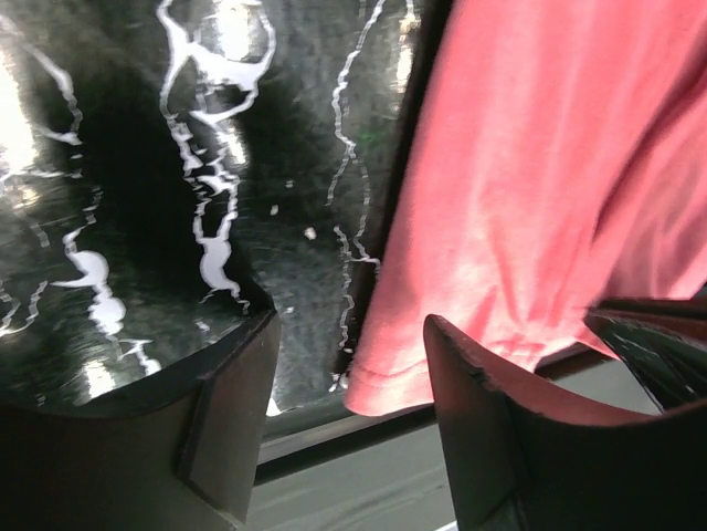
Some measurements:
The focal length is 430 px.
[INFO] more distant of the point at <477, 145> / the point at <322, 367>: The point at <322, 367>
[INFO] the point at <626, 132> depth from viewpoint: 17.4 cm
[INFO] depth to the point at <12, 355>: 11.9 cm
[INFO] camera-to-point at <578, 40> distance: 13.8 cm
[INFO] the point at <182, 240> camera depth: 12.4 cm
